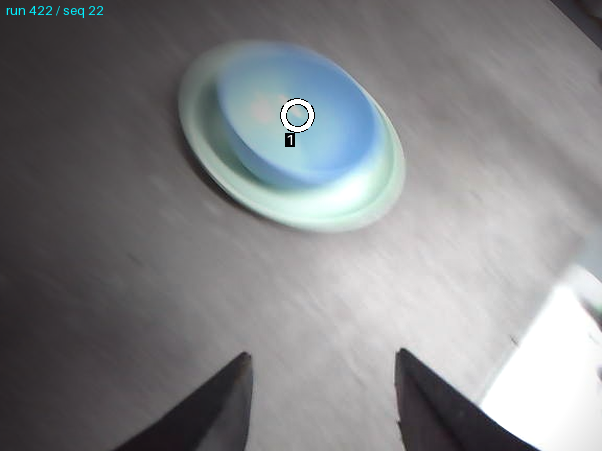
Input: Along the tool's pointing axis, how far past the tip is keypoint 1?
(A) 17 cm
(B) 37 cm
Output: (B) 37 cm
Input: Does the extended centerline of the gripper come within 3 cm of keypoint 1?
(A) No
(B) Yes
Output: (A) No
